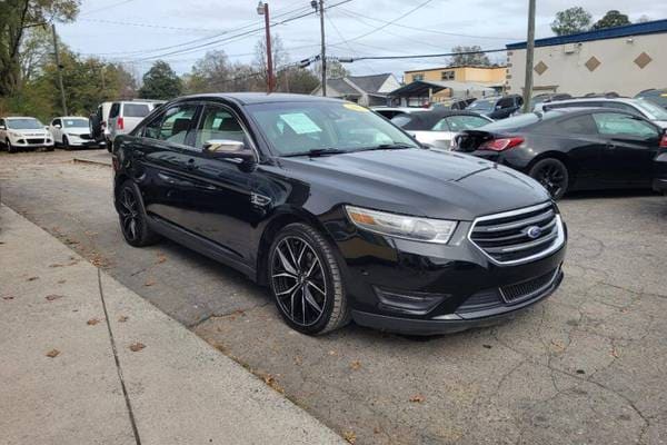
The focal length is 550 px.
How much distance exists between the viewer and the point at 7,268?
17.2ft

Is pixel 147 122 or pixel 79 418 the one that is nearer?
pixel 79 418

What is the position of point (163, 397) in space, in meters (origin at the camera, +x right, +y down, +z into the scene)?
(-0.91, 0.94, 2.93)

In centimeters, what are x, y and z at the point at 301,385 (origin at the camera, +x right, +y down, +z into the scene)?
(-18, 92, 306)

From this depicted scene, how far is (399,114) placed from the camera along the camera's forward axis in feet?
35.7

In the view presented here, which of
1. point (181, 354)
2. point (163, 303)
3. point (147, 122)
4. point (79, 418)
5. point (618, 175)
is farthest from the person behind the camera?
point (618, 175)

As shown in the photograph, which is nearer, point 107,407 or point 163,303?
point 107,407

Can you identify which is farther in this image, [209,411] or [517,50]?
[517,50]

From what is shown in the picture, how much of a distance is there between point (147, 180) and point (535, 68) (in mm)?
31790

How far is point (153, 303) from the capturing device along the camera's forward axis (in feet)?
14.1

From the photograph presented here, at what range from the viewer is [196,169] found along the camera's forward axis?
454 cm

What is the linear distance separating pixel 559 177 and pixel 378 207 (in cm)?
538

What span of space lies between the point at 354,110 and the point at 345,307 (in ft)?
7.12

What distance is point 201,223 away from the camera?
14.9 feet

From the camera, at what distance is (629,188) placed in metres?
7.79

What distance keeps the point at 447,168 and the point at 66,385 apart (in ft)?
8.92

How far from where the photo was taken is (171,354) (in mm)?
3414

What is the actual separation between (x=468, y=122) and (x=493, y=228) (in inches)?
292

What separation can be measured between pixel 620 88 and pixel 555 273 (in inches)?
1169

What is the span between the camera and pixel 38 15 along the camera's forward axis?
32.7 meters

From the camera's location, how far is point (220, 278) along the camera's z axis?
190 inches

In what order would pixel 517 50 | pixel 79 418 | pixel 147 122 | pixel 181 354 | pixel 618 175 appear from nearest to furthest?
pixel 79 418 < pixel 181 354 < pixel 147 122 < pixel 618 175 < pixel 517 50

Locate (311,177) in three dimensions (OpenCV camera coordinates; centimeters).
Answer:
(-14, -29, 355)
